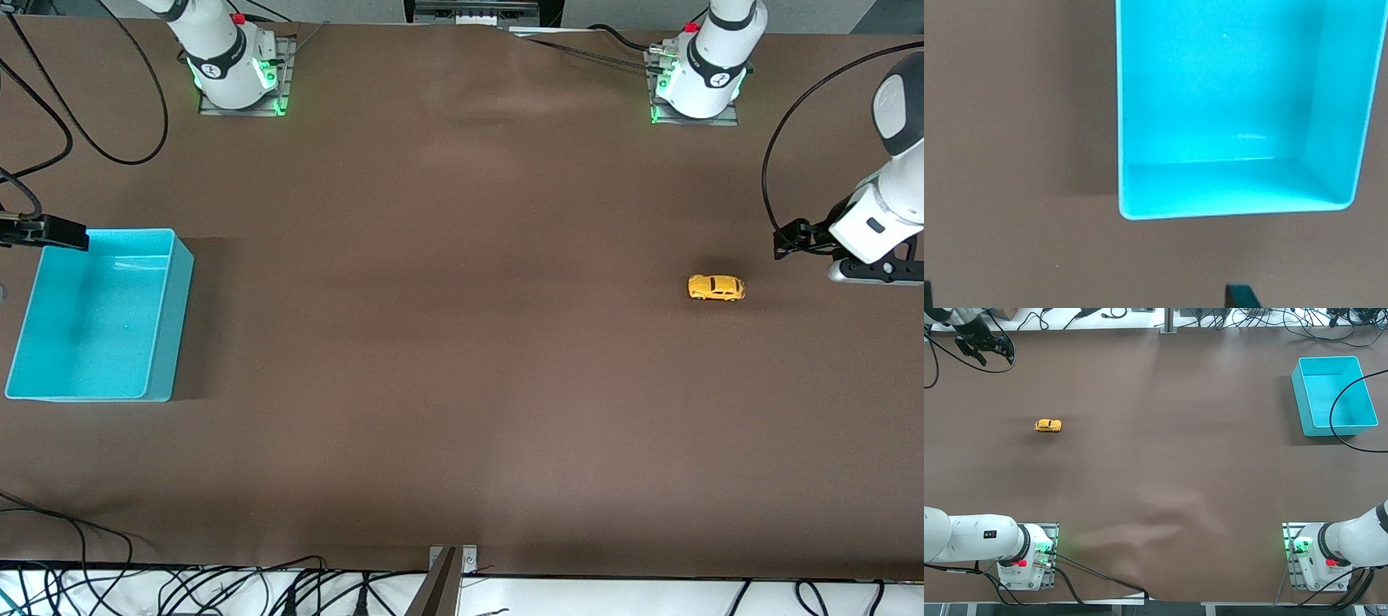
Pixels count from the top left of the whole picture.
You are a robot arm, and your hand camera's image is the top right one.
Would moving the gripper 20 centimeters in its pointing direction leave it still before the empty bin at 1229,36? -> yep
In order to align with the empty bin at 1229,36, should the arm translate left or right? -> Going by the photo, right.
